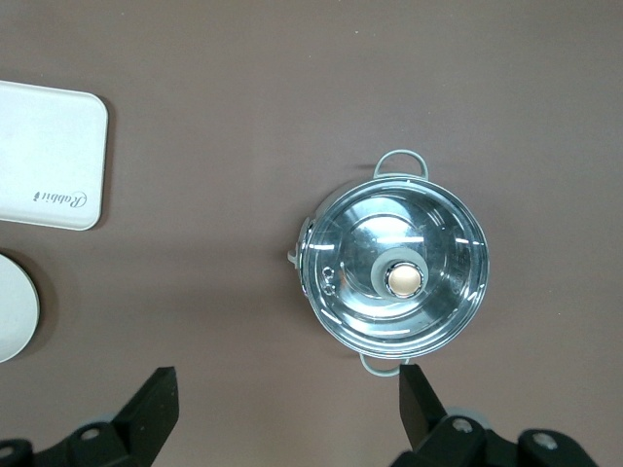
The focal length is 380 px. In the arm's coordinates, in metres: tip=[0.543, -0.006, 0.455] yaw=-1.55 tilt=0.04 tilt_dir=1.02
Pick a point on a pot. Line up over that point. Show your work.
Pot: pixel (390, 257)
Spot straight below the gripper: (311, 256)
Error right in the picture ≈ 0.095 m
Error up in the picture ≈ 0.005 m
Picture right, in the arm's axes = (cos(yaw), sin(yaw)) = (cos(-1.55), sin(-1.55)) = (0.021, -1.000)
Picture up, in the arm's axes = (-sin(yaw), cos(yaw)) = (1.000, 0.021)
Move = error right · picture right + error up · picture up = 0.095 · (0.021, -1.000) + 0.005 · (1.000, 0.021) = (0.007, -0.095) m
Target = tip + move = (0.543, -0.006) + (0.007, -0.095) = (0.550, -0.101) m
Length of the move = √(0.007² + (-0.095)²) = 0.095 m
Lined up before the move (within 0.02 m)? 0.095 ≥ 0.02, so no
